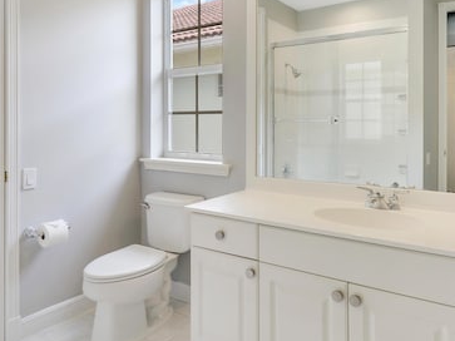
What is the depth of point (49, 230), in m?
2.07
